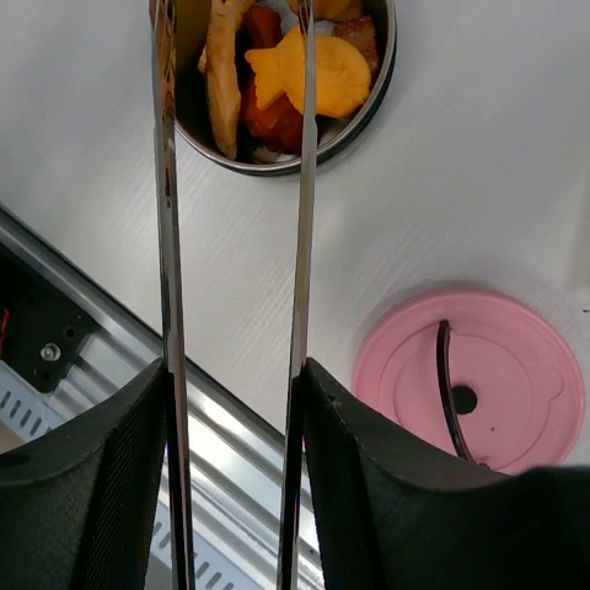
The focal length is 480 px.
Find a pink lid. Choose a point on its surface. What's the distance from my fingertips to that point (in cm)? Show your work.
Where the fingertips would meet: pixel (233, 364), depth ~ 14.9 cm
Pink lid: pixel (511, 359), depth ~ 26.0 cm
Ahead = object depth - fingertip depth = 26.0 - 14.9 = 11.1 cm
Right of the fingertips ~ 14.8 cm
Down from the fingertips ~ 1.3 cm
Total distance = sqrt(ahead**2 + right**2 + down**2) = sqrt(11.1**2 + 14.8**2 + 1.3**2) = 18.5 cm
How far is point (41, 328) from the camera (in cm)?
34.4
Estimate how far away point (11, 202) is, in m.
0.350
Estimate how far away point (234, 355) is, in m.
0.319
